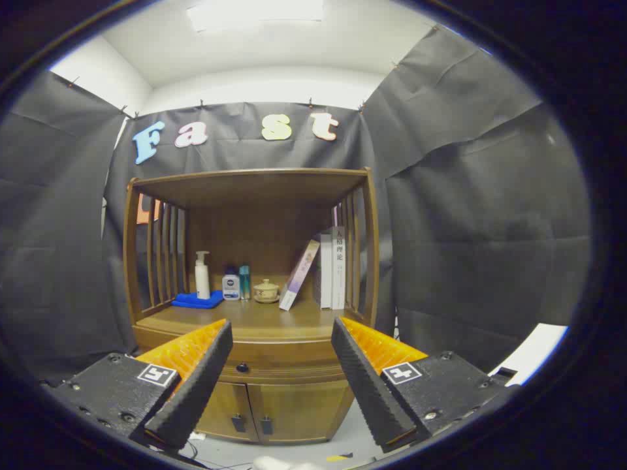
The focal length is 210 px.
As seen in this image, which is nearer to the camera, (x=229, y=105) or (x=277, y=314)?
(x=277, y=314)

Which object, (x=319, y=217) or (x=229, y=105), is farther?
(x=229, y=105)

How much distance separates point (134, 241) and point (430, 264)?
3.556 feet

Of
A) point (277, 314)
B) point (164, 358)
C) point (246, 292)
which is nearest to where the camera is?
point (164, 358)

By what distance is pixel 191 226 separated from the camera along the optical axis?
2.307 feet

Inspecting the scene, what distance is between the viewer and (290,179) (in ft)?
1.544

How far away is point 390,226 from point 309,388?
1.052m

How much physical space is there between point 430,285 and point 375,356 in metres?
0.932

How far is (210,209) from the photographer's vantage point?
0.717 meters

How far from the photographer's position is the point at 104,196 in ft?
2.820

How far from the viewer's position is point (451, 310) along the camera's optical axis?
0.704 m

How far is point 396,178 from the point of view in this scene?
111.9 cm

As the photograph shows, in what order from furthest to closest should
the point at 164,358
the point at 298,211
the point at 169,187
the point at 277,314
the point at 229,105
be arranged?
the point at 229,105 → the point at 298,211 → the point at 277,314 → the point at 169,187 → the point at 164,358

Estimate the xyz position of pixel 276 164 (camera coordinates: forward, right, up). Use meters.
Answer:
(1.207, -0.208, 0.490)

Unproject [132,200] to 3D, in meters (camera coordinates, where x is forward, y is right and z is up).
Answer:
(0.360, -0.415, 0.100)

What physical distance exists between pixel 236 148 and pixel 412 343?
63.21 inches

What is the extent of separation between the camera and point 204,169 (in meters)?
1.107

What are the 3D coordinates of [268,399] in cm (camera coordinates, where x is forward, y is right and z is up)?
(32.8, -7.9, -41.9)

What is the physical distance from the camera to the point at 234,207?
723 mm

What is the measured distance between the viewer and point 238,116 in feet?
3.968

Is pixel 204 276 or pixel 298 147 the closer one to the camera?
pixel 204 276

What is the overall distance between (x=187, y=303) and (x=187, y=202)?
366 mm

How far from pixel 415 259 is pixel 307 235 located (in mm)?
578
